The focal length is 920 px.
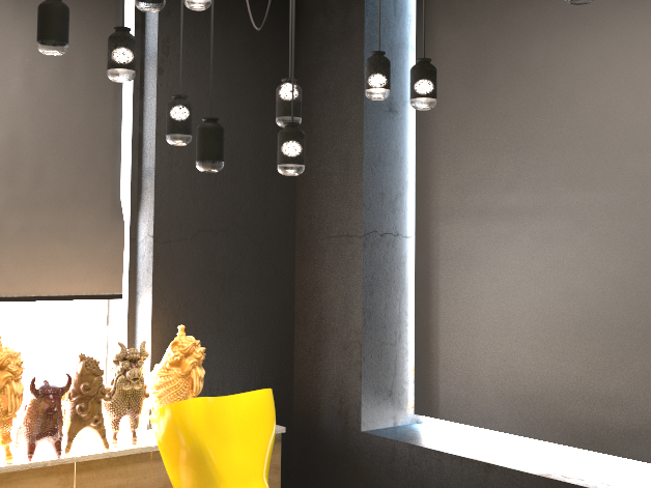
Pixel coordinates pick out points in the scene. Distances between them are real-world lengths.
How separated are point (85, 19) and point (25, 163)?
0.98 meters

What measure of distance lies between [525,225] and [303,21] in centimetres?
214

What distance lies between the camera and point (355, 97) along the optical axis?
5.84m

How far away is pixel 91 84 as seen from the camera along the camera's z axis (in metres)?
5.55

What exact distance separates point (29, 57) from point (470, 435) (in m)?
3.49

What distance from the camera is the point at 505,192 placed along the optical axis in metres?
5.46

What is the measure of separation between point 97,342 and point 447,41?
2957mm

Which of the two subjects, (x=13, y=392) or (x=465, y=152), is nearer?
(x=13, y=392)

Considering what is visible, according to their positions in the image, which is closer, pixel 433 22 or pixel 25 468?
pixel 25 468

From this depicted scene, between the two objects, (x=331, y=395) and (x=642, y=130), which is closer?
(x=642, y=130)

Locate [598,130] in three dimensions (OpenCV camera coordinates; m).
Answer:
(1.47, -0.62, 4.98)

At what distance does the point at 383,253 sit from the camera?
232 inches

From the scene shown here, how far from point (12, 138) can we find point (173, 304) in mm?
1389

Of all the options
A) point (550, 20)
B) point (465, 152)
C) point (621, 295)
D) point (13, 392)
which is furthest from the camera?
point (465, 152)

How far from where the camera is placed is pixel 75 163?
5484mm

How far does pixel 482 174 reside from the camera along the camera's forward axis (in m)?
5.59

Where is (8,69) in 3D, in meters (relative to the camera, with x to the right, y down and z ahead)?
(-1.84, -1.01, 5.21)

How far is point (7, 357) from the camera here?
178 inches

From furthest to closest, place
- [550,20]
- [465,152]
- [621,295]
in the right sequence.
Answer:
[465,152]
[550,20]
[621,295]

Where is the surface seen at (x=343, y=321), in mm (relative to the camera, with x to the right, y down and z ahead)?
(114, 494, 5908)

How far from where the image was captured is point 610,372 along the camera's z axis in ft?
16.2

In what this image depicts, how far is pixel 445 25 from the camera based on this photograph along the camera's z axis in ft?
19.1

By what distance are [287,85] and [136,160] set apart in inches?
70.0
